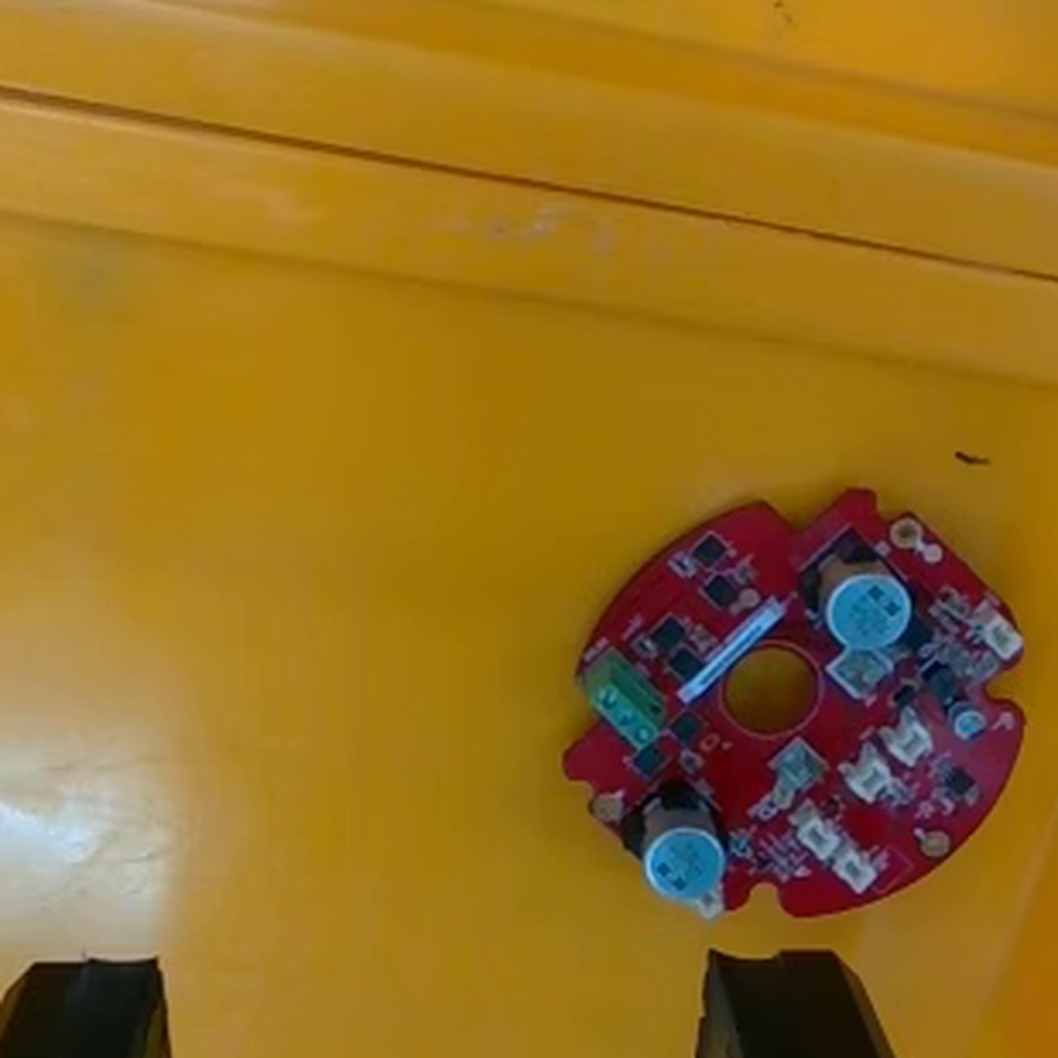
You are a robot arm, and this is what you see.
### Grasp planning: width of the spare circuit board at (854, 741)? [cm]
8.9

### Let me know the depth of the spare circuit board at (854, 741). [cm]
27.6

